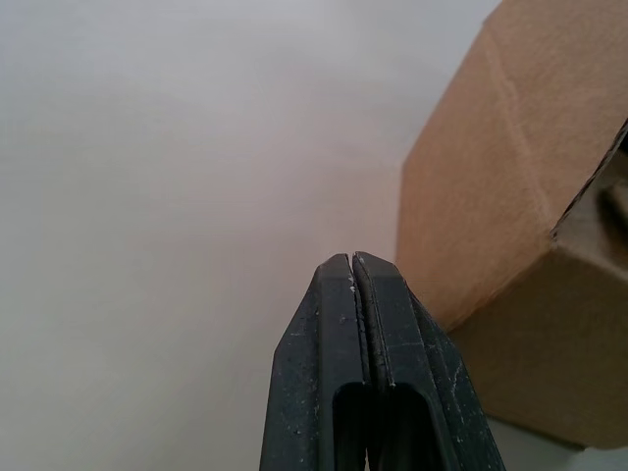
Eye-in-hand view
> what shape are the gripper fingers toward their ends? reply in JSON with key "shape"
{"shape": "tapered"}
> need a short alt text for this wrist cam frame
Closed black gripper beside a cardboard box
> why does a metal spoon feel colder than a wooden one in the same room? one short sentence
Metal conducts heat away from your hand faster than wood does.
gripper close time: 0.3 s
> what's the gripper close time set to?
0.3 s
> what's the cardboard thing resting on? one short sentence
It's resting on a plain, pale surface.
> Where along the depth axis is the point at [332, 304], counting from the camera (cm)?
Estimated at 6.9 centimetres.
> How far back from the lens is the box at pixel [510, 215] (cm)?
Close to 7.6 centimetres.
